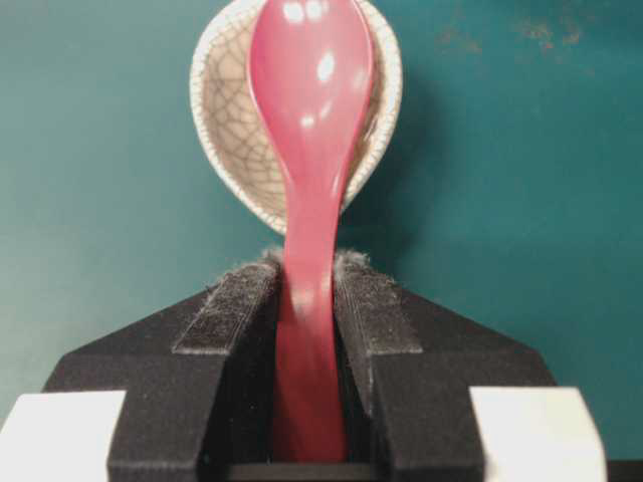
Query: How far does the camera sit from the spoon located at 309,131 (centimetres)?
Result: 19.2 centimeters
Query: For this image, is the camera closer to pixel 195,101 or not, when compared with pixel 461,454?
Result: No
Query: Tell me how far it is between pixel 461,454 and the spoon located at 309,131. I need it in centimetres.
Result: 13.5 centimeters
